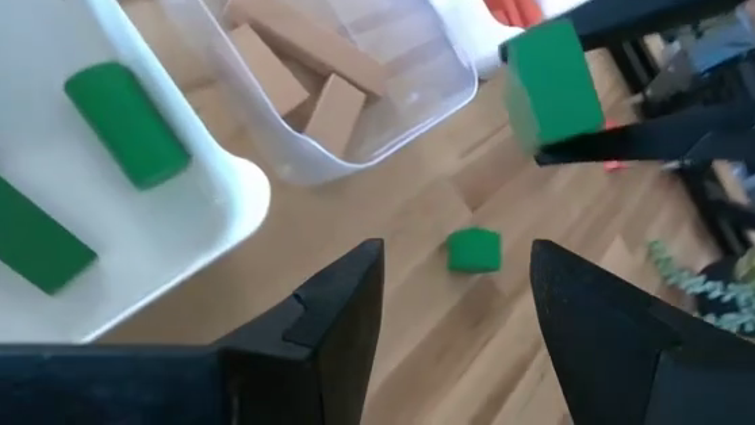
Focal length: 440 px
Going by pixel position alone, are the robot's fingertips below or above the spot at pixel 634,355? The robot's fingertips appear above the spot at pixel 634,355 in the picture.
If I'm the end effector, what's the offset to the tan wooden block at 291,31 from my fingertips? It needs 4.1 in left, 2.1 in up and 8.8 in forward.
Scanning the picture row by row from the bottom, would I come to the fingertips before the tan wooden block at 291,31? Yes.
